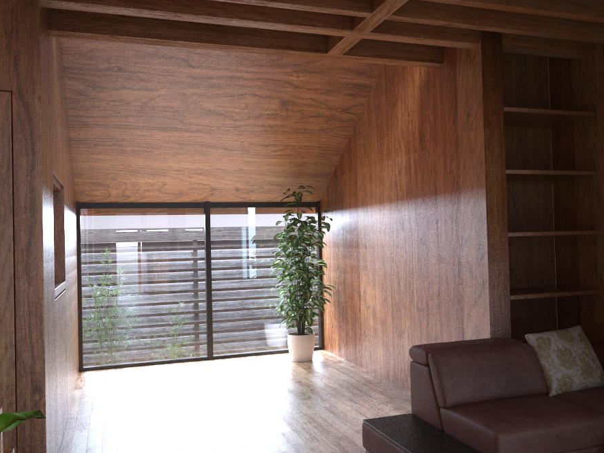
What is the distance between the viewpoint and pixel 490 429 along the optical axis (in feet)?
8.51

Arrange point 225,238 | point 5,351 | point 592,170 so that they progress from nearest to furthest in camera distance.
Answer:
point 5,351 → point 592,170 → point 225,238

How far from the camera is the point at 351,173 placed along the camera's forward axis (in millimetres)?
5534

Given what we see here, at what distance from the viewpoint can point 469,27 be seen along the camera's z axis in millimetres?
3296

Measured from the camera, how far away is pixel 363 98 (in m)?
5.15

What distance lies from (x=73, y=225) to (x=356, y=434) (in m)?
3.03

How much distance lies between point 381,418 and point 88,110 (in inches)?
126

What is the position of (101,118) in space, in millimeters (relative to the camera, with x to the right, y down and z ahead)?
(-1573, -849, 4832)

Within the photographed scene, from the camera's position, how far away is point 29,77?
2811 mm

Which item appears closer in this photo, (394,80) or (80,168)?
(394,80)

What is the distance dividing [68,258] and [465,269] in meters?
2.83

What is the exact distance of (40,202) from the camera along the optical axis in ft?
9.22

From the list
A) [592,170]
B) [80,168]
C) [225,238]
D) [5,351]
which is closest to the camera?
[5,351]

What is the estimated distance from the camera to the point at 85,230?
5724 mm

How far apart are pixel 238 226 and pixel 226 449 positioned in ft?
10.0

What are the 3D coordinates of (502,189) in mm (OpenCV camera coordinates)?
(1199, -222, 3567)

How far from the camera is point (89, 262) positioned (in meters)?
5.72

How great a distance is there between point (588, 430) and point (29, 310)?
257cm

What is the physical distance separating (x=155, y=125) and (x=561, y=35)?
313 cm

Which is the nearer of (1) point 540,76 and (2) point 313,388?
(1) point 540,76

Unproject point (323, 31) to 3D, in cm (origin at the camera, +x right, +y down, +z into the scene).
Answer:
(12, -107, 333)

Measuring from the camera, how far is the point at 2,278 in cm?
275
